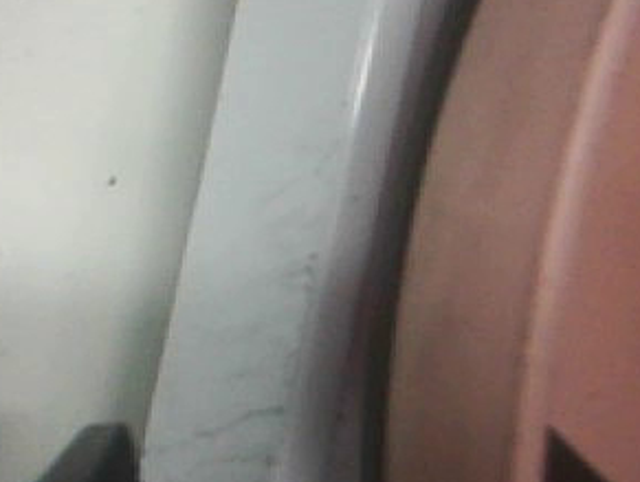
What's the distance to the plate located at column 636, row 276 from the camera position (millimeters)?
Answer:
156 millimeters
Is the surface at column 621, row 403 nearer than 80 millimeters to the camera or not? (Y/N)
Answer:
N
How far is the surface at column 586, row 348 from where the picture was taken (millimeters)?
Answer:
153 millimeters
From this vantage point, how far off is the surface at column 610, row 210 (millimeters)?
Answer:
152 millimeters
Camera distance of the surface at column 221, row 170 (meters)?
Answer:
0.146 meters
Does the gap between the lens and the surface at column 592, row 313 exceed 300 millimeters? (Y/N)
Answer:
N
